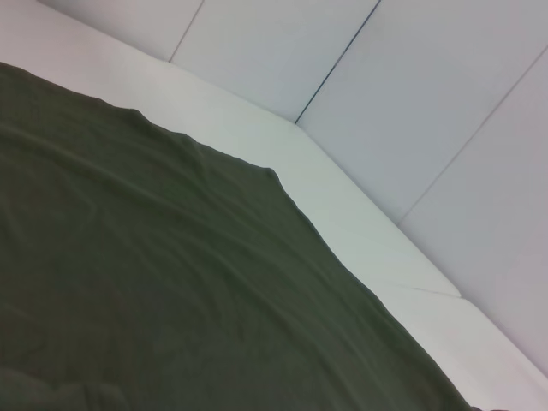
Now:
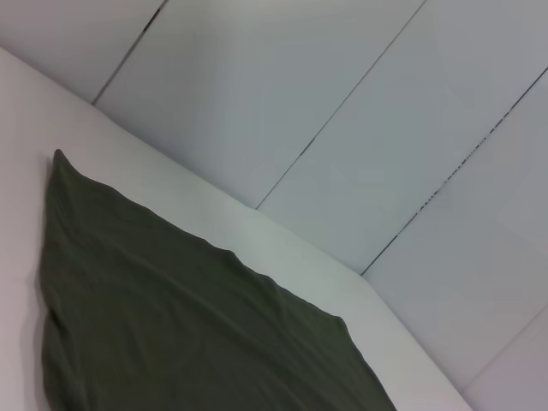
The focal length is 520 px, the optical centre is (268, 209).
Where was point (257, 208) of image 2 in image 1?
[170, 60]
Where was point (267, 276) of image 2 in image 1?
[183, 134]
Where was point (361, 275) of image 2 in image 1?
[295, 123]
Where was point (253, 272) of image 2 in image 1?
[165, 131]
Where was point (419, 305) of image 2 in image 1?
[354, 146]
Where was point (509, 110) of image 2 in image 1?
out of view
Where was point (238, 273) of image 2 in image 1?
[146, 134]
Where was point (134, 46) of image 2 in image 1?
out of view
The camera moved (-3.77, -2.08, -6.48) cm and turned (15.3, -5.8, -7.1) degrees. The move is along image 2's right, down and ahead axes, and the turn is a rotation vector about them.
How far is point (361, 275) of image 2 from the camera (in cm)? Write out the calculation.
Same point in image 1: (295, 123)
Lens distortion: small
With the camera's turn undone = (295, 123) rotated by (-15.3, 5.8, 7.1) degrees = (350, 270)
Parallax in x = 350 − 361 = -11 px
Pixels from centre = 350 − 268 = 82 px
Depth = (focal length × move right − pixels from centre × move ahead) / parallax = (520 × (-3.77) − 82 × (-6.48)) / (-11) = (-1960.4 − (-531.36)) / (-11) = -1429.04 / (-11) = 129.9 cm
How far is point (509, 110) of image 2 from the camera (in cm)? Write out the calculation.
Same point in image 1: out of view, so can't triangulate
Estimated depth ≈ 116.7 cm
